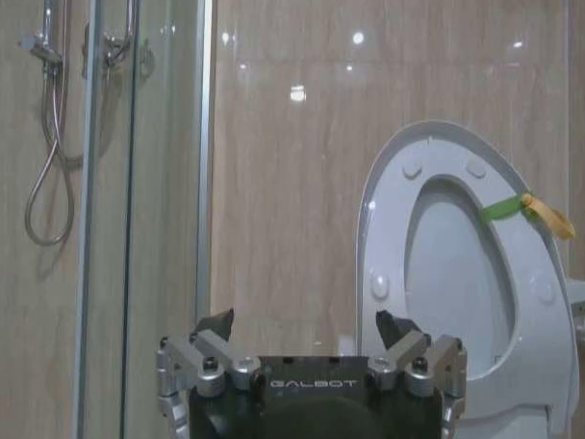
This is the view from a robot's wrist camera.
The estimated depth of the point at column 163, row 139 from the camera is 758 mm.
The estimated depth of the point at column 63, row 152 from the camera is 1000 mm.
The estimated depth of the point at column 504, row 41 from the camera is 932 mm.
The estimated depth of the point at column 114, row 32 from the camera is 590 mm.
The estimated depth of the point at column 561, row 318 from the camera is 549 mm.
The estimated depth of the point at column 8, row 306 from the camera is 975 mm.
